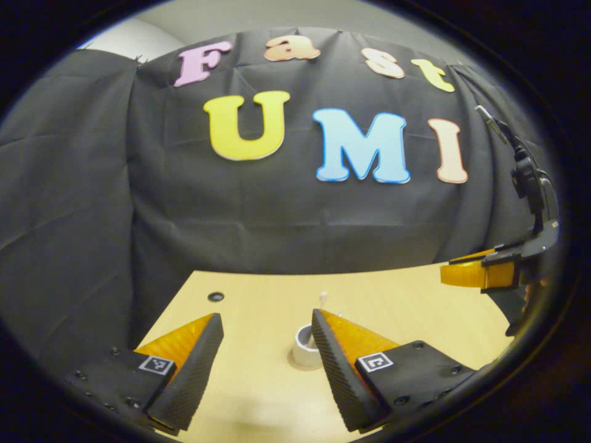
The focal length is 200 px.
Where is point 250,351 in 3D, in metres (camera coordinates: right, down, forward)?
(-0.097, 0.370, 0.381)

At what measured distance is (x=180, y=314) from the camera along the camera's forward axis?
1.550ft

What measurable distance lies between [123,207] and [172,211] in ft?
0.912

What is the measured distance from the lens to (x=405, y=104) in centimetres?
62.7

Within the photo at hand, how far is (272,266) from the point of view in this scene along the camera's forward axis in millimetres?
799

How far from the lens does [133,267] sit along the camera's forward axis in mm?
724

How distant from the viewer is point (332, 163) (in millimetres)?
705

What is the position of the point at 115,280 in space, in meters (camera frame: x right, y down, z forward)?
(-0.813, 0.316, 0.578)

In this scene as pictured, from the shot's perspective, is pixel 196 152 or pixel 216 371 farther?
pixel 196 152

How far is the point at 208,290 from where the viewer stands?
0.605 meters

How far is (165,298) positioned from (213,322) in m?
0.997

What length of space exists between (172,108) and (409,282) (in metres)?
1.275

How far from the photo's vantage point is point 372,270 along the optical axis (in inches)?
31.93

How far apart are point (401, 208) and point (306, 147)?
0.480 m

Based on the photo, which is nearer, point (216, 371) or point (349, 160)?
point (216, 371)

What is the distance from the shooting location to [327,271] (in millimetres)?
810

